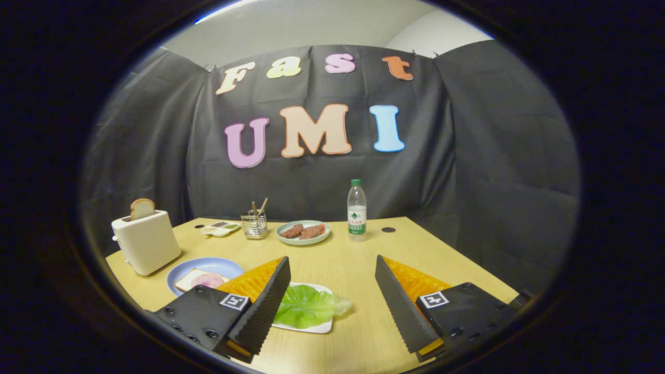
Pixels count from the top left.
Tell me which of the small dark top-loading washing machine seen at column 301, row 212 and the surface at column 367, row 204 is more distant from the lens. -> I don't see any small dark top-loading washing machine in this image.
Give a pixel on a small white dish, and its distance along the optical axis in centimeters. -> column 221, row 229, 64.6 centimeters
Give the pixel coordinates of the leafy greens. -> column 309, row 305
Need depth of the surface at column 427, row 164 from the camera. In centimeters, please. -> The range from the camera to the surface at column 427, row 164 is 86.2 centimeters.
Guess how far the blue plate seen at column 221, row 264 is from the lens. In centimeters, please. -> Looking through the camera, the blue plate seen at column 221, row 264 is about 34.7 centimeters away.
